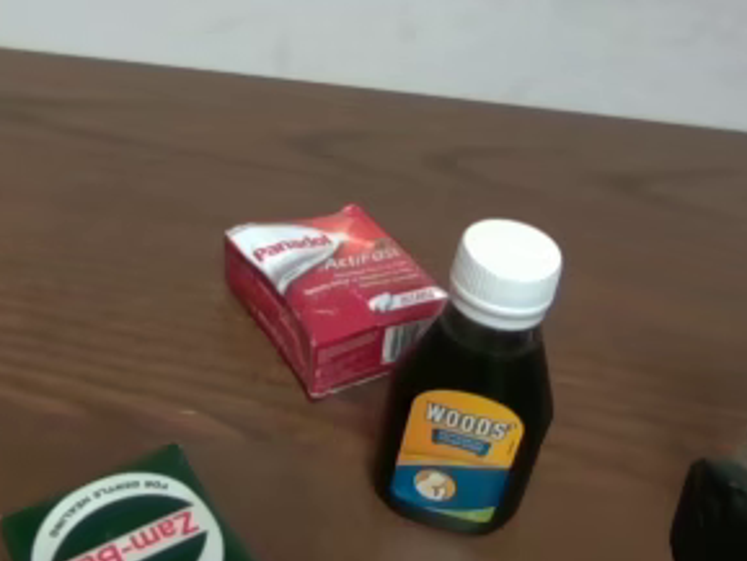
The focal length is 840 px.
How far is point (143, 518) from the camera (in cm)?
25.6
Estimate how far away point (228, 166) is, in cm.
50.1
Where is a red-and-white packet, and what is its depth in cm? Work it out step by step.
Pixel: (329, 283)
Edge pixels: (266, 332), (391, 240)
Size in pixels = √((391 - 266)² + (332 - 240)²) = 155 px
Actual size ≈ 7.1 cm
Depth = focal length · actual size / size in pixels = 840 · 7.1 / 155 = 38.5 cm
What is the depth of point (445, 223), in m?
0.47
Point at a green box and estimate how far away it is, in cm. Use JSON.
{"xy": [127, 554], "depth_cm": 24.6}
